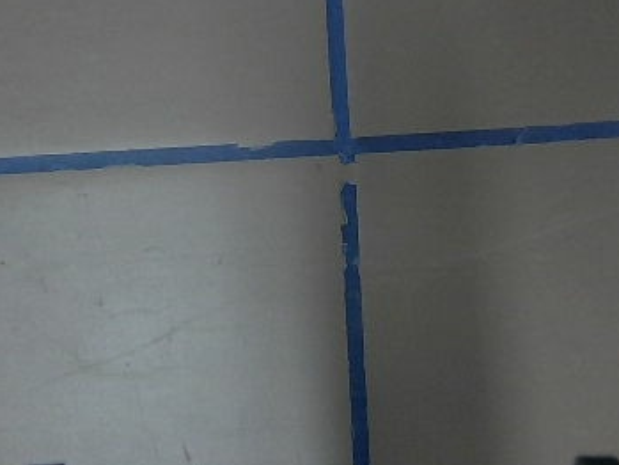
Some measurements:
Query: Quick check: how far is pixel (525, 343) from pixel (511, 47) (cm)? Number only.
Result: 17.7
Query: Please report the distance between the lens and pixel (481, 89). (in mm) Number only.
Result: 490
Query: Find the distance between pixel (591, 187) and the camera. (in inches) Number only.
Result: 19.7
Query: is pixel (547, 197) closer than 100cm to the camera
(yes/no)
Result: Yes.
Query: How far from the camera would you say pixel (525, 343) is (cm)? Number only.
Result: 50.9
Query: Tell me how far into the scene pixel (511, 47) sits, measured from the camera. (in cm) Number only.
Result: 48.8
